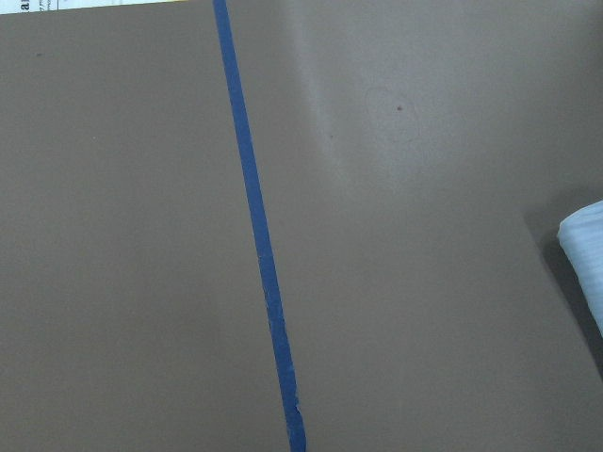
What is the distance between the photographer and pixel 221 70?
12.94 inches

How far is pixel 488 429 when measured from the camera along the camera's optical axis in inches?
10.72

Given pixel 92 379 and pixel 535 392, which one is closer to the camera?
pixel 92 379

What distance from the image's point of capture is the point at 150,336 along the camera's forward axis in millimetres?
267

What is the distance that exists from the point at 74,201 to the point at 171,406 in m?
0.146

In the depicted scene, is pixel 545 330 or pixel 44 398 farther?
pixel 545 330

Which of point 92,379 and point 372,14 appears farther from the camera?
point 372,14

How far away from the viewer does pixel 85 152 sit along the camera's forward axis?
298 mm

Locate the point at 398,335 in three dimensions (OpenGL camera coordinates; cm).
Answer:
(6.2, -6.9, -28.3)

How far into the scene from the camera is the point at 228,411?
0.850ft

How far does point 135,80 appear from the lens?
31.8 centimetres

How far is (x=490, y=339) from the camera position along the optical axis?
290 mm

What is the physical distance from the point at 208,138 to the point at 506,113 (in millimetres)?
232

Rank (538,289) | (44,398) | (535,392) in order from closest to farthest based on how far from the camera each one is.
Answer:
(44,398) < (535,392) < (538,289)

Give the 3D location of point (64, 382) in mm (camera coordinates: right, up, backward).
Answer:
(-138, -90, -254)

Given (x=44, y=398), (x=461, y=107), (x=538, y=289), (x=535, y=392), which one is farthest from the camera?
(x=461, y=107)

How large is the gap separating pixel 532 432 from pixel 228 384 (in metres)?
0.193

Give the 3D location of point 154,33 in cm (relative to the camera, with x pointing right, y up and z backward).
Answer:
(-11.2, 14.8, -33.2)

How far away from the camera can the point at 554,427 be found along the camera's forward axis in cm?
27.7

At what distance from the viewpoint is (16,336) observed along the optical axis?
0.849 ft

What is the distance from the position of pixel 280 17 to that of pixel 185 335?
253 millimetres

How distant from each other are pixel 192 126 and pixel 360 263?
152mm

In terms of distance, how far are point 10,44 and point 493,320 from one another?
39.3 centimetres
